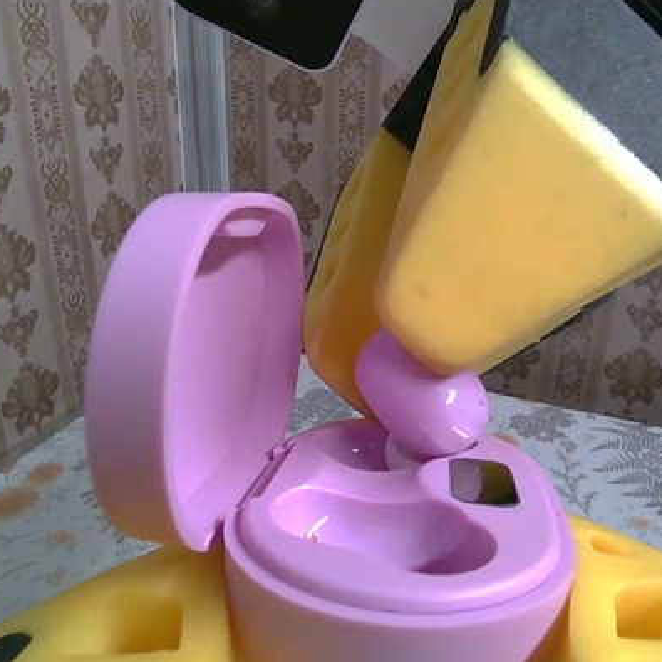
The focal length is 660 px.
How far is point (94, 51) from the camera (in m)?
0.63
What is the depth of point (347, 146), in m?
0.75
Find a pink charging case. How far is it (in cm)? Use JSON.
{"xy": [399, 584], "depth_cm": 5.9}
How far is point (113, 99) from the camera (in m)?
0.66
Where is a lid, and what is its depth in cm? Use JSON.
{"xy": [195, 352], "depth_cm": 8.1}
